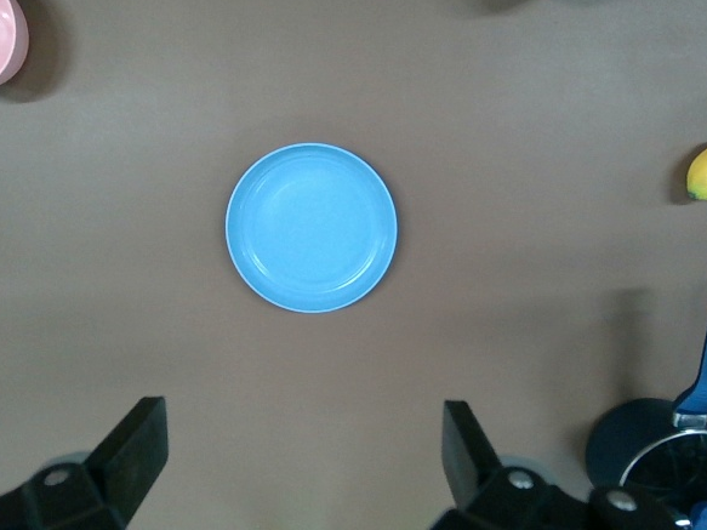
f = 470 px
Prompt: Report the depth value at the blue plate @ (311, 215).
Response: 56.2 cm

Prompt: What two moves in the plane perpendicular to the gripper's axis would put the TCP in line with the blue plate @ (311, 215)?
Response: left by 2.0 cm, up by 4.4 cm

